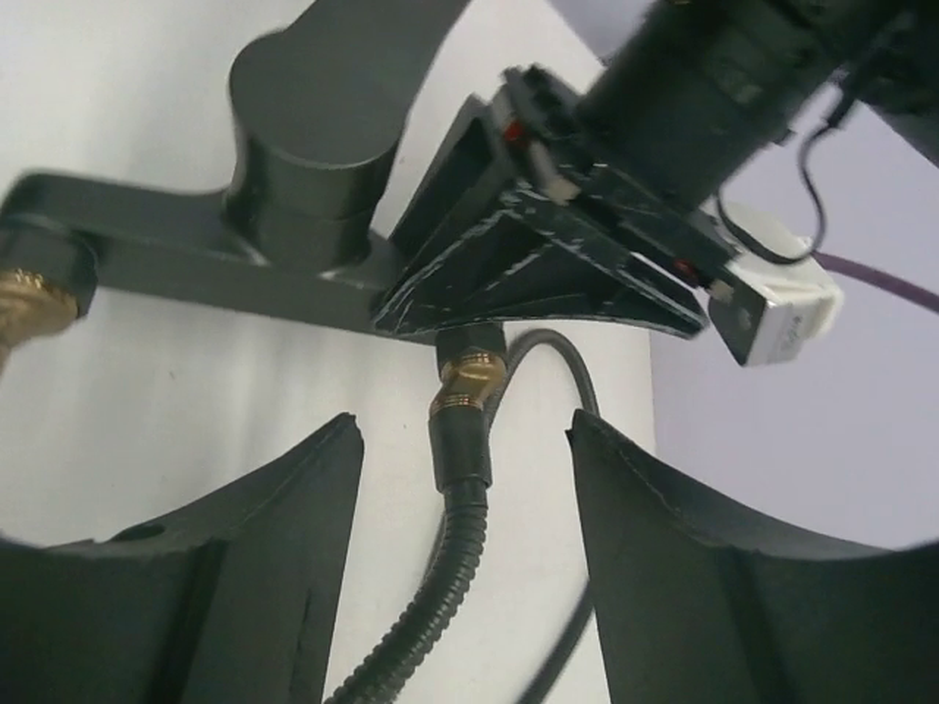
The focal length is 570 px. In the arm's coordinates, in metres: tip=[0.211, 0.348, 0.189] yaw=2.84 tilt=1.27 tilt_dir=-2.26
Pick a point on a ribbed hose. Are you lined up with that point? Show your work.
Ribbed hose: pixel (376, 682)
Where the gripper would land if lowered straight down: (171, 447)
Offset right in the picture: about -0.011 m, ignoring height (the point only appears right of the landing spot because of the viewpoint)
Offset up in the picture: about -0.062 m
Picture right, in the arm's axes = (cos(yaw), sin(yaw)) = (cos(2.84), sin(2.84)) = (-0.955, 0.297)
Picture up, in the arm's axes = (-sin(yaw), cos(yaw)) = (-0.297, -0.955)
Move = offset right * picture right + offset up * picture up = -0.011 * (-0.955, 0.297) + (-0.062) * (-0.297, -0.955) = (0.029, 0.056) m
Target = tip + move = (0.211, 0.348) + (0.029, 0.056) = (0.240, 0.404) m
Distance to move = sqrt(0.029^2 + 0.056^2) = 0.063 m
Lined up (within 0.02 m)? 0.063 >= 0.02, so no
